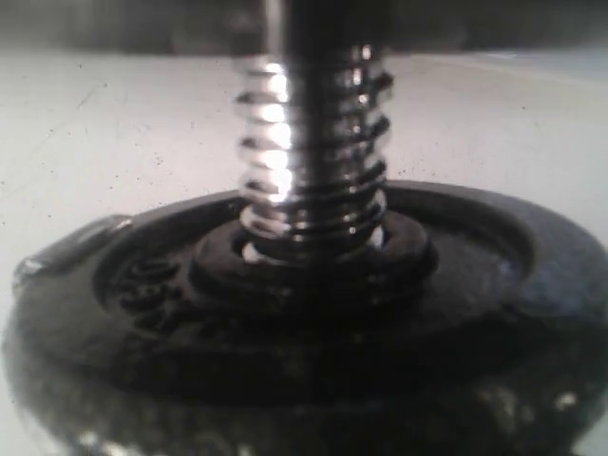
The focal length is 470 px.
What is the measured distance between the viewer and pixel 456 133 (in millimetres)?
224

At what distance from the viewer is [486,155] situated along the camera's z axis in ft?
0.724

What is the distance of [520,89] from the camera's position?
225 mm

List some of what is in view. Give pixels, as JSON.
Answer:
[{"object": "threads", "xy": [313, 123]}]

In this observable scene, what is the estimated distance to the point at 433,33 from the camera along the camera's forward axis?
23.7cm

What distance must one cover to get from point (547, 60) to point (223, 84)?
0.159 m

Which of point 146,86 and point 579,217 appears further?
point 146,86

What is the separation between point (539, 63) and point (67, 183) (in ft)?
0.793

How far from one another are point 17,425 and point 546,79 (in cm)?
29.8

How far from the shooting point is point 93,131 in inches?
9.71

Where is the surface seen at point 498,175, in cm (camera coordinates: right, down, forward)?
(9.1, -1.5, 21.9)

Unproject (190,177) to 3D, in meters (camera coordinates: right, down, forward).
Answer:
(-0.056, -0.015, 0.233)

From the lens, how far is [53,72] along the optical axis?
25.9 cm

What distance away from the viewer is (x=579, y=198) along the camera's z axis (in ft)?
0.698

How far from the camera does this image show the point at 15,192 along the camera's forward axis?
0.808ft

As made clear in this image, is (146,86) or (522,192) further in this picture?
(146,86)
